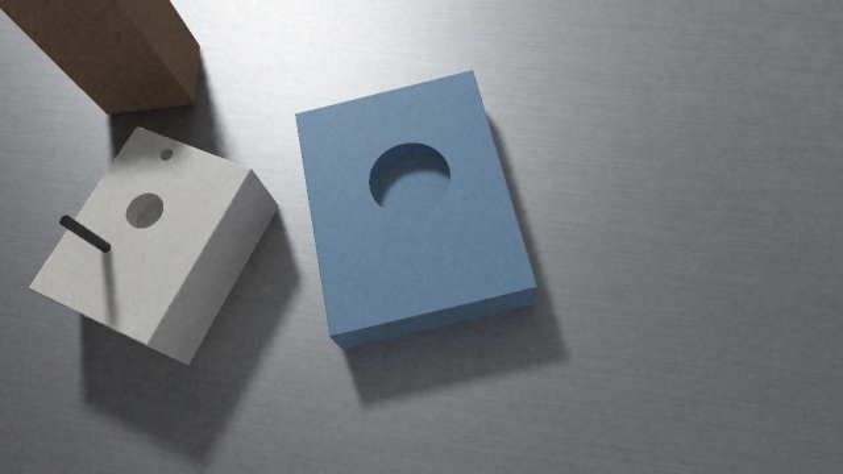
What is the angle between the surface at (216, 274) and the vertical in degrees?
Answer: around 0°
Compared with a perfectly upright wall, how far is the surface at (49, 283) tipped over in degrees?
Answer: around 90°
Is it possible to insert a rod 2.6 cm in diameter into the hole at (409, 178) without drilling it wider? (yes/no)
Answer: yes
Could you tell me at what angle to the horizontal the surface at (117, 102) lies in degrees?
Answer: around 90°
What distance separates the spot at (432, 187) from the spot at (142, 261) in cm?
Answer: around 12.9 cm
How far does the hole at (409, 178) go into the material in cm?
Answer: around 1.0 cm
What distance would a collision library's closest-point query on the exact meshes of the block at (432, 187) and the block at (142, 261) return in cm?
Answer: around 1.9 cm
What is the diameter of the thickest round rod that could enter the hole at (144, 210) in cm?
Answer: around 1.7 cm
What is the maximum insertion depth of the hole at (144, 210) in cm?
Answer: around 0.9 cm
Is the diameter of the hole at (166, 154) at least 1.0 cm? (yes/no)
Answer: no
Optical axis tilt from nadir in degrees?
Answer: around 24°
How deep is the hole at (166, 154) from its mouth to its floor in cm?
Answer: around 0.4 cm
